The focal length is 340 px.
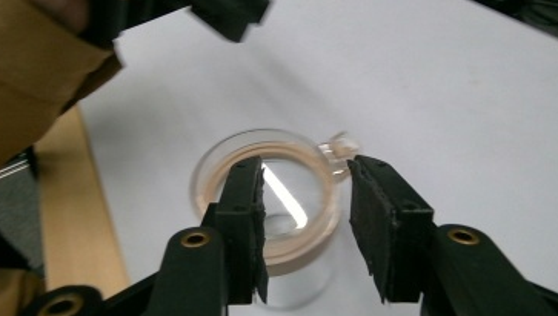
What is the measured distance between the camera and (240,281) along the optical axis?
72 mm

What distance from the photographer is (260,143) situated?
20.5cm

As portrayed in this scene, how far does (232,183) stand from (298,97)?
0.922 ft

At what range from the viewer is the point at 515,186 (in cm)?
27.1

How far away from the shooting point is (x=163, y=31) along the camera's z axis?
46.2 cm

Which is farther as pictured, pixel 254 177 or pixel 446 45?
pixel 446 45

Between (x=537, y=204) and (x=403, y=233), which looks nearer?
(x=403, y=233)

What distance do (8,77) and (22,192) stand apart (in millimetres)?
1204

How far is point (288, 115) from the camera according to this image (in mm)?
344

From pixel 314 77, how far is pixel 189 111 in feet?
0.467

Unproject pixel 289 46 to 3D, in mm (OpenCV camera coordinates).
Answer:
(13, -138, 415)

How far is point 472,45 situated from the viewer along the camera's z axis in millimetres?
384

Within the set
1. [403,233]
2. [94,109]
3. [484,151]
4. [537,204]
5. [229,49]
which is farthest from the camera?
[229,49]

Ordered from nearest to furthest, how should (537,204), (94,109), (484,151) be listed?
(537,204) < (484,151) < (94,109)

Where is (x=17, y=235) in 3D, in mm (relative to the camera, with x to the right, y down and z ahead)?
(-850, 253, 1078)

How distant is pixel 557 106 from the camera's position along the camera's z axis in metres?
0.317

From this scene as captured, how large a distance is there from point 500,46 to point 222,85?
1.050ft

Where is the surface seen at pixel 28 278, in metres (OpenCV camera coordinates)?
(-0.209, 0.101, 0.277)

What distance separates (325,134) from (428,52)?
171 millimetres

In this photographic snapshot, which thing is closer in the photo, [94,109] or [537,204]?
[537,204]

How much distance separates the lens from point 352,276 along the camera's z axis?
0.789ft

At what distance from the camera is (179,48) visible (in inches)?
17.13

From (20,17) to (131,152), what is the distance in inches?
5.86
